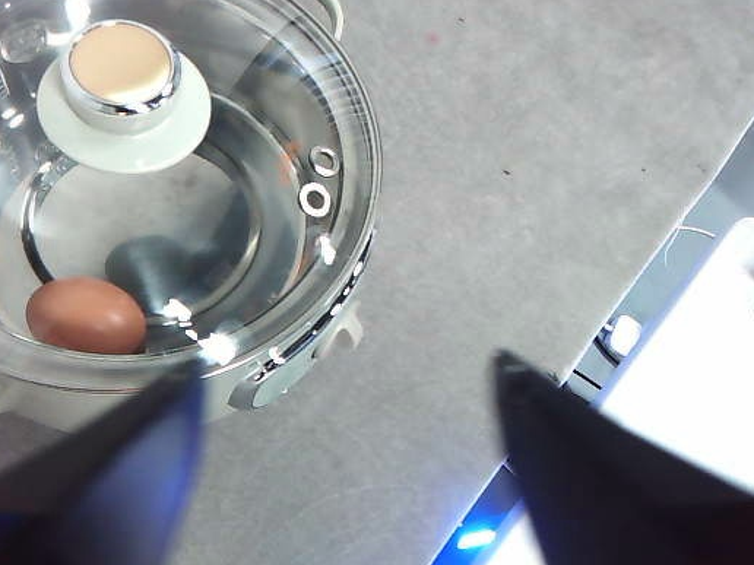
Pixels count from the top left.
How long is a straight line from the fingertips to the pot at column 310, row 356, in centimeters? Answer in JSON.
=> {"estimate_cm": 21.5}
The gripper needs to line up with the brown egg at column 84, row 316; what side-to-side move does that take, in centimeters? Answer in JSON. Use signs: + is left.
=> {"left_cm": 12.7}
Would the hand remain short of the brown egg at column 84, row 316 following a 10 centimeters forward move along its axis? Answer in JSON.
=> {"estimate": true}
